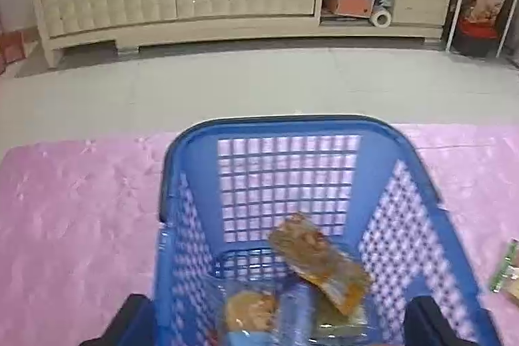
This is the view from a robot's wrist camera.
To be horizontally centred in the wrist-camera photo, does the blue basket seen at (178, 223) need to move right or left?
right
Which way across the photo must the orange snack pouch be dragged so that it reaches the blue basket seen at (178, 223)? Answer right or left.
left
